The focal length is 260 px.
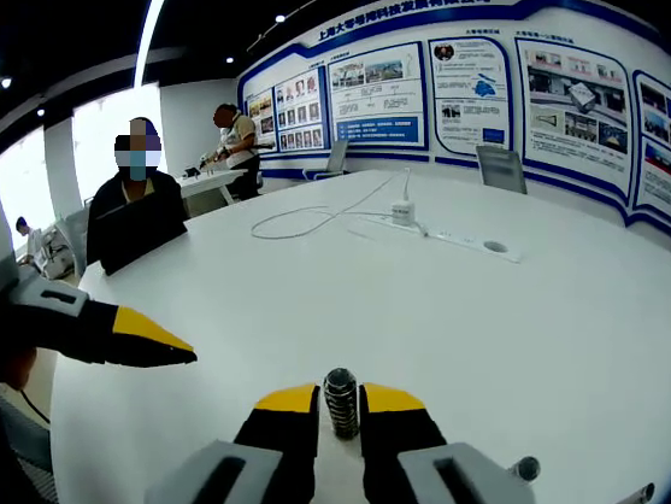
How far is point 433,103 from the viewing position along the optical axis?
1.793 meters

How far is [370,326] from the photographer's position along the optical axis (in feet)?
0.702

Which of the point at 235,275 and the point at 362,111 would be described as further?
the point at 362,111

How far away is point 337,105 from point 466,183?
88.27 inches

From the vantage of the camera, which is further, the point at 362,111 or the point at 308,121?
the point at 308,121

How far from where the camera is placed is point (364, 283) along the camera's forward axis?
0.279 m

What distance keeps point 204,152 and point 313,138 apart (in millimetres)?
2248

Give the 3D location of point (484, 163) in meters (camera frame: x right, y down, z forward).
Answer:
(0.759, -0.465, 1.080)

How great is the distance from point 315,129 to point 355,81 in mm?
872

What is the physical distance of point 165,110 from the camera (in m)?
3.063

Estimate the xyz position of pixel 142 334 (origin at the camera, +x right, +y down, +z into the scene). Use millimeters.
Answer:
(-94, 38, 92)

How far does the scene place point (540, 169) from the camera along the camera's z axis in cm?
136.4

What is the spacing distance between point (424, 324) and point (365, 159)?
2.601 metres

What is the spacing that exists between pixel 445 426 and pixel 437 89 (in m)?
2.313

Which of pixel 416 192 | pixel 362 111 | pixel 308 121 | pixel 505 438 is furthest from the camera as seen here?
pixel 308 121

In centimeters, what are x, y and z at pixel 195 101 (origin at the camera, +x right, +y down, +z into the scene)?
(-246.2, -268.2, 339.8)

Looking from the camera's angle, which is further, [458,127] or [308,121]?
[308,121]

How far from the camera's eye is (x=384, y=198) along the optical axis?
62.8 cm

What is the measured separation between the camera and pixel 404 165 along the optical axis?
2278 millimetres

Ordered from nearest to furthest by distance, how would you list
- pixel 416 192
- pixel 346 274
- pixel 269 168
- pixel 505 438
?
pixel 505 438 → pixel 346 274 → pixel 416 192 → pixel 269 168

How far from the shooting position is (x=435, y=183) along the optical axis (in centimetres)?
81.4

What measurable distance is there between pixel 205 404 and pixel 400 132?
2.467 metres

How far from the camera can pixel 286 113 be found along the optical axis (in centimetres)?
317.1
